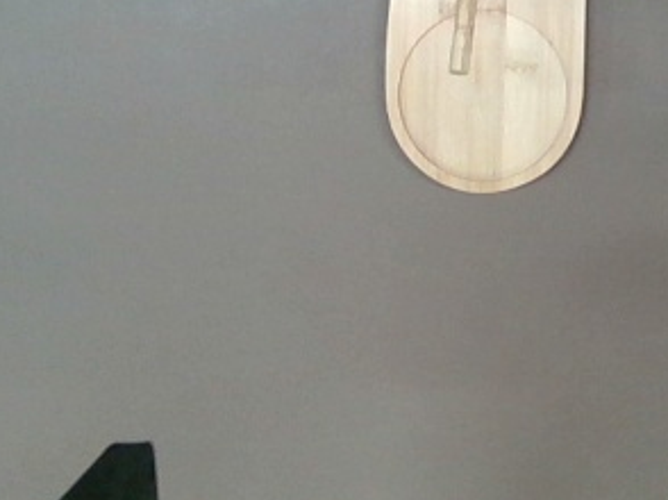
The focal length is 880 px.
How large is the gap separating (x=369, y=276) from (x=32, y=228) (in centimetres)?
25.7

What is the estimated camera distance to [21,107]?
2.235 feet

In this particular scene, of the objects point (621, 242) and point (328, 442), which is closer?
point (621, 242)

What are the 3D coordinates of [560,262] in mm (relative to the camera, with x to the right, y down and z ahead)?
(164, 10, 629)

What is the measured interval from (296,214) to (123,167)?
5.23 inches

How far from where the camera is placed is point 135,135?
2.197ft

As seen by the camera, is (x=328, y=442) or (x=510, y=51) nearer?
(x=510, y=51)

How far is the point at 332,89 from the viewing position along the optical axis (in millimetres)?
631

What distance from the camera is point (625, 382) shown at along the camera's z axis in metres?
0.643

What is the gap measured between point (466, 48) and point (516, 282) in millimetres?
240

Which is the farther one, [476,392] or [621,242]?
[476,392]

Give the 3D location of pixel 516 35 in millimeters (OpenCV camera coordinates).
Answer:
(125, -147, 584)

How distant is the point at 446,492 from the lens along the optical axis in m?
0.695

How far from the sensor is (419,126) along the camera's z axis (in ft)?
2.018

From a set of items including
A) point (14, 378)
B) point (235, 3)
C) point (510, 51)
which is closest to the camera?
point (510, 51)

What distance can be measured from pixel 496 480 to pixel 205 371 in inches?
9.38

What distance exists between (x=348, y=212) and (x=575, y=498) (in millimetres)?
281

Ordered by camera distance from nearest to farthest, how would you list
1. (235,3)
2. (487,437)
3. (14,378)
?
1. (235,3)
2. (487,437)
3. (14,378)

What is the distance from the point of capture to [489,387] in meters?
0.665

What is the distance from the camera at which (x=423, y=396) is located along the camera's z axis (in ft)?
2.225

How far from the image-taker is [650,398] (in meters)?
0.642

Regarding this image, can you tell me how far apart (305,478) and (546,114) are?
0.340 m

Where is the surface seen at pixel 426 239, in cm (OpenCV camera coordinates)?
(6.8, -0.8, 64.5)
